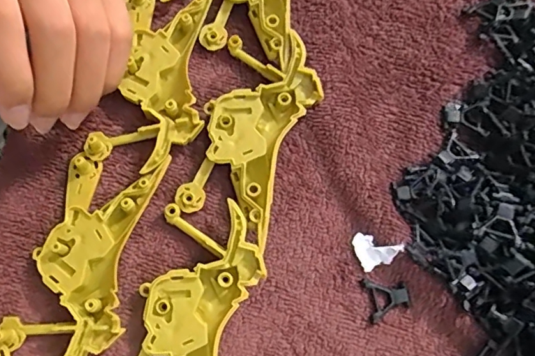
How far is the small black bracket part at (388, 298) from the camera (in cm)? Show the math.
Opposite edges: (361, 281), (409, 306)
Physical size ≈ 2.5 cm
Size in pixels = √((409 - 361)² + (306 - 281)²) = 54 px
Focal length ≈ 450 px
Distance from the camera = focal length · physical size / size in pixels = 450 · 2.5 / 54 = 20.8 cm
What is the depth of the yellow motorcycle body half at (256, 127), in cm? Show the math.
Opposite edges: (292, 30), (257, 252)
Physical size ≈ 10.9 cm
Size in pixels = √((292 - 257)² + (252 - 30)²) = 225 px
Distance from the camera = focal length · physical size / size in pixels = 450 · 10.9 / 225 = 21.8 cm
